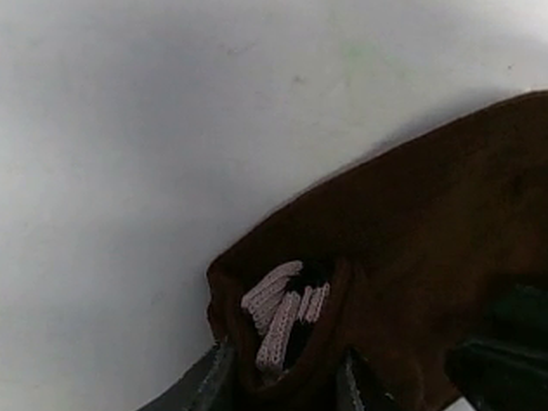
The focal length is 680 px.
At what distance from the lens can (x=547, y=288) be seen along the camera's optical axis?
0.17m

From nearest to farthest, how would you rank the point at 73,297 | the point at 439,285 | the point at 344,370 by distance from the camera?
the point at 344,370 → the point at 73,297 → the point at 439,285

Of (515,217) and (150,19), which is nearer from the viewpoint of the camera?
(150,19)

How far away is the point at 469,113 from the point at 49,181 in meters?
0.10

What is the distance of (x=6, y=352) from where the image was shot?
0.14 meters

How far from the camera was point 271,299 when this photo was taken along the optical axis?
14.4 cm

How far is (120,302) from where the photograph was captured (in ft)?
0.49

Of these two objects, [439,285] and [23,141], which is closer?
[23,141]

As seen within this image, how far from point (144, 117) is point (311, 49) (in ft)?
0.12

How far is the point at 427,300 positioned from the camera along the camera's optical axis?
0.17 m

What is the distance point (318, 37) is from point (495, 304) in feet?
0.27

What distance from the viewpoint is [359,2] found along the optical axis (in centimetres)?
14.8

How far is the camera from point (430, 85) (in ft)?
0.53

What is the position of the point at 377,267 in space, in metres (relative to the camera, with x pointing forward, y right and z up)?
(0.156, 0.024, -0.015)

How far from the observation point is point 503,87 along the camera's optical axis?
168mm

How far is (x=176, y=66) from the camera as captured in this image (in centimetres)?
13.8

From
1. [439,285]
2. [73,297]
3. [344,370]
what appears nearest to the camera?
[344,370]

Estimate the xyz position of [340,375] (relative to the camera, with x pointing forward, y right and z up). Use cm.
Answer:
(12.3, 1.2, -3.1)

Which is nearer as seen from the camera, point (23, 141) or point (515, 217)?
point (23, 141)

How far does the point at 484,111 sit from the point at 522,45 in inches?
0.91

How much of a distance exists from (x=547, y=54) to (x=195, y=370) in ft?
0.38

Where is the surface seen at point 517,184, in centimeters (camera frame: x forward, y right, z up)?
(16.3, 5.9, 0.5)
